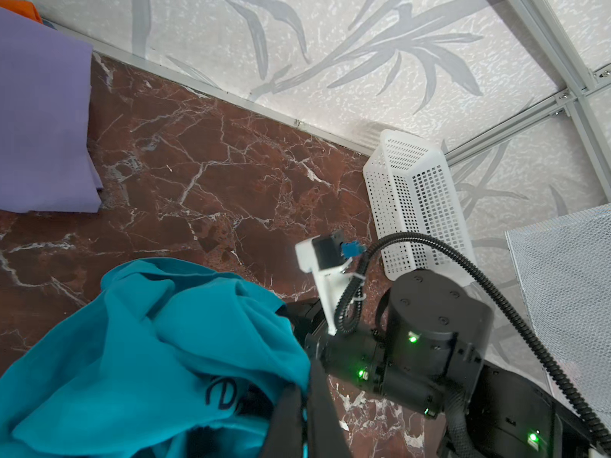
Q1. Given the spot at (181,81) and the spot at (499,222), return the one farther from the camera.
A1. The spot at (499,222)

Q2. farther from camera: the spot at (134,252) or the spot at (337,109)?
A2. The spot at (337,109)

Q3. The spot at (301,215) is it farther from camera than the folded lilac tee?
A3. Yep

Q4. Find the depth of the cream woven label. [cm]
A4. Cream woven label not visible

